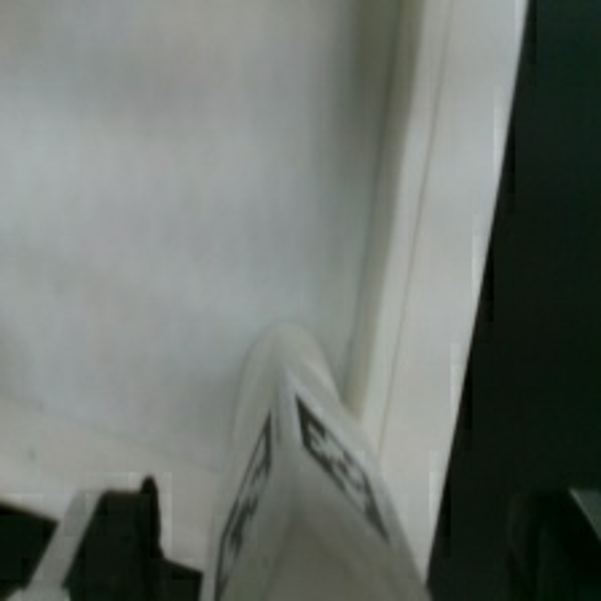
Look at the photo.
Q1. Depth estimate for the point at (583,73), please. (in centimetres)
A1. 14.5 centimetres

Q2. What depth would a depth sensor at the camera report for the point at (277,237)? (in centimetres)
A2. 14.1 centimetres

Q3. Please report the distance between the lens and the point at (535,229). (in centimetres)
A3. 14.9 centimetres

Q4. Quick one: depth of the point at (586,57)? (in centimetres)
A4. 14.4 centimetres

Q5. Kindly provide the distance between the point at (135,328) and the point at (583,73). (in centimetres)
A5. 15.9 centimetres

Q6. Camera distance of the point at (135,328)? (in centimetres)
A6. 14.1 centimetres

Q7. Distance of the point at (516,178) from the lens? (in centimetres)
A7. 14.7 centimetres

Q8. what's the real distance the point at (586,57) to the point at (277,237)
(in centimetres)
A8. 11.0 centimetres

